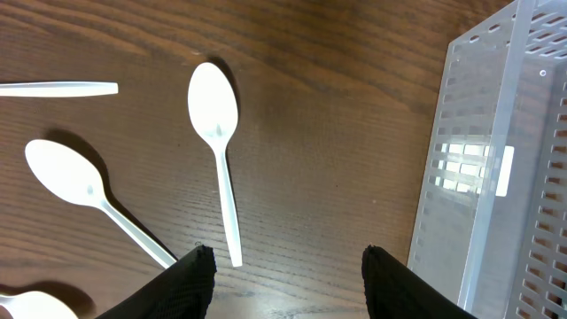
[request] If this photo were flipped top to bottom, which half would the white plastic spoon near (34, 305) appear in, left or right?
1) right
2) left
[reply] 2) left
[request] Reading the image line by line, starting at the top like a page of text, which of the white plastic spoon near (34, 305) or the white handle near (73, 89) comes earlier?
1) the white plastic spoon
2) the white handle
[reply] 2) the white handle
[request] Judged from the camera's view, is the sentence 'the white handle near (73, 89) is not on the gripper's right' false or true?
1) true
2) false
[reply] 1) true
